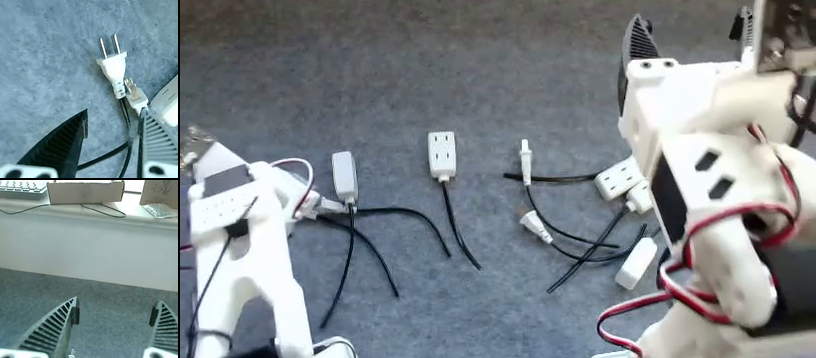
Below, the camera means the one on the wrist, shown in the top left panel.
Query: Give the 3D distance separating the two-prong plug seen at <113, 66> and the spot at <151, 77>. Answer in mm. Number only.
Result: 39
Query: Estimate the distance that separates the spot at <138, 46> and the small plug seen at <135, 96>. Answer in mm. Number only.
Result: 43
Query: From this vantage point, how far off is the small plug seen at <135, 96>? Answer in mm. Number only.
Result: 153
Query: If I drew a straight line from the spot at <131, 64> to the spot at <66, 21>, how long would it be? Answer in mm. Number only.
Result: 64
